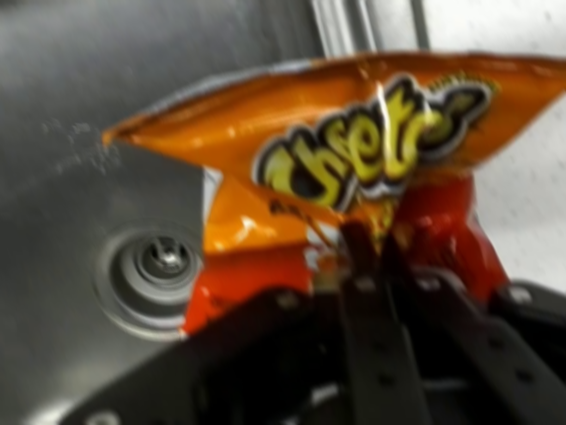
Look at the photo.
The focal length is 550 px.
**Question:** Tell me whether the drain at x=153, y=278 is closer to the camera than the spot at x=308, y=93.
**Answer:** no

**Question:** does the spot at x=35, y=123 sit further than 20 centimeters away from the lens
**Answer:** yes

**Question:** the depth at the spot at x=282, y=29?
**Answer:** approx. 38.2 centimeters

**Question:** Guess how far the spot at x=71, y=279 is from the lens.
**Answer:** approx. 48.1 centimeters

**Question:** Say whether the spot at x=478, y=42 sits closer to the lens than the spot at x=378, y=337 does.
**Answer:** no

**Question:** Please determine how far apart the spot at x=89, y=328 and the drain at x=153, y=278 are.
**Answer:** approx. 7.2 centimeters

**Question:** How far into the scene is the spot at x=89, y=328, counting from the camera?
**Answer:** approx. 50.4 centimeters

